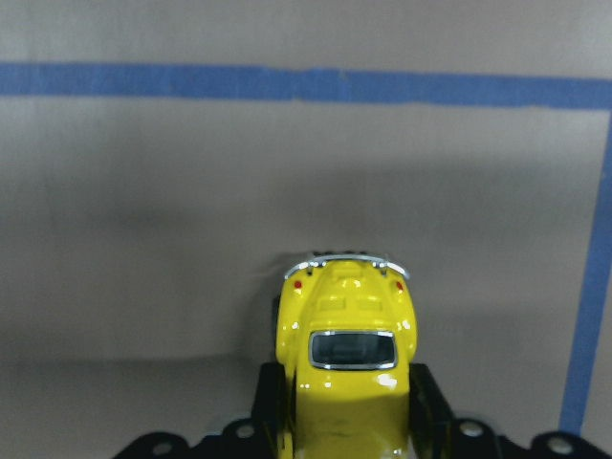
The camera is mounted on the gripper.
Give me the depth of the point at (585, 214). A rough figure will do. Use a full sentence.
The camera sees the point at (585, 214) at a depth of 16 centimeters.

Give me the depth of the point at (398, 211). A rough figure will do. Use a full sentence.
The point at (398, 211) appears at a camera distance of 16 centimeters.

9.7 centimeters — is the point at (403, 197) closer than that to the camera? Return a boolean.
False

